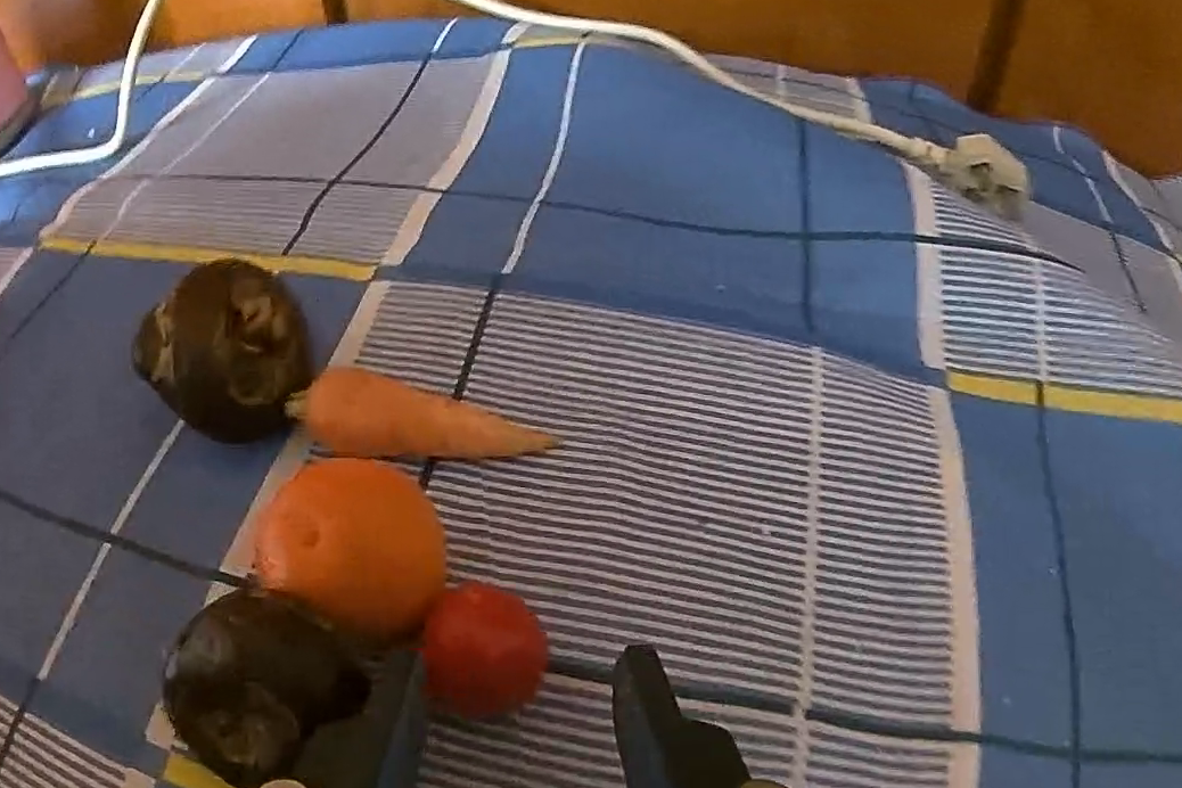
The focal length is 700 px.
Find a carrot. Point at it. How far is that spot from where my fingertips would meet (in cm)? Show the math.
Where the fingertips would meet: pixel (524, 670), depth ≈ 12.9 cm
Carrot: pixel (360, 415), depth ≈ 16.4 cm
Forward = object depth − fingertip depth = 16.4 − 12.9 = 3.5 cm
Right of the fingertips ≈ -3.9 cm
Down from the fingertips ≈ -5.1 cm
Distance = √(forward² + right² + down²) = √(3.5² + (-3.9)² + (-5.1)²) = 7.3 cm
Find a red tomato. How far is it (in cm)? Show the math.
Position in the image: (479, 640)
Opposite edges: (485, 584), (485, 715)
Size in the image = 715 − 584 = 131 px
Actual size ≈ 2.5 cm
Distance = focal length × actual size ÷ size in the image = 700 × 2.5 ÷ 131 = 13.4 cm
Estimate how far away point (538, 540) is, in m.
0.159
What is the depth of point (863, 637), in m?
0.141
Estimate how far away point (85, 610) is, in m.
0.151
